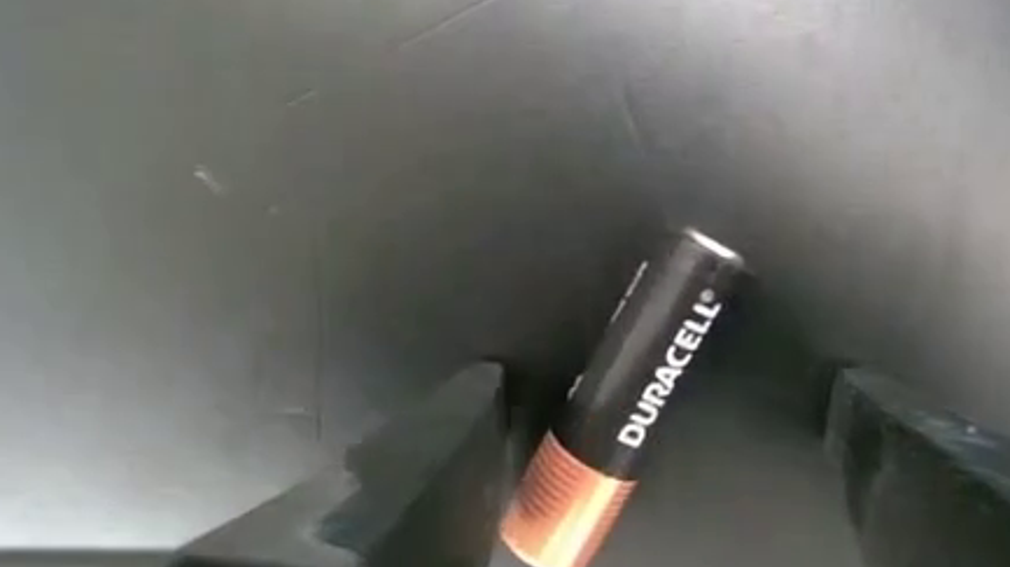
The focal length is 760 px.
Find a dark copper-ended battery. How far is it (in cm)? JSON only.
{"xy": [628, 407], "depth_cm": 10.5}
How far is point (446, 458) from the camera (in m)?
0.077
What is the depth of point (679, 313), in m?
0.103
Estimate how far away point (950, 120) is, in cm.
10.4
